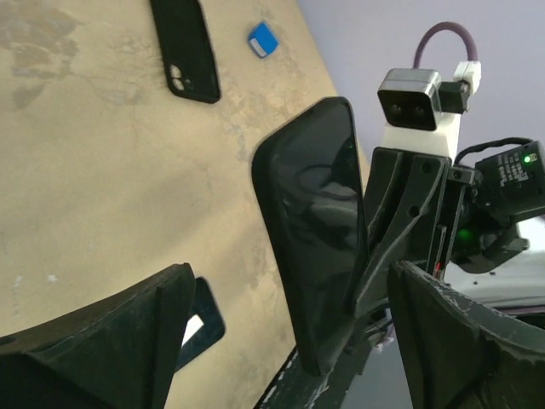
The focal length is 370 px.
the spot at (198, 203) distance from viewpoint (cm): 42.2
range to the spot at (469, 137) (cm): 68.4
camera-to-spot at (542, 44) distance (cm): 56.2
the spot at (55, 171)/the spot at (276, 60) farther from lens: spot at (276, 60)
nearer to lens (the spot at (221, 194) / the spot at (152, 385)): spot at (152, 385)
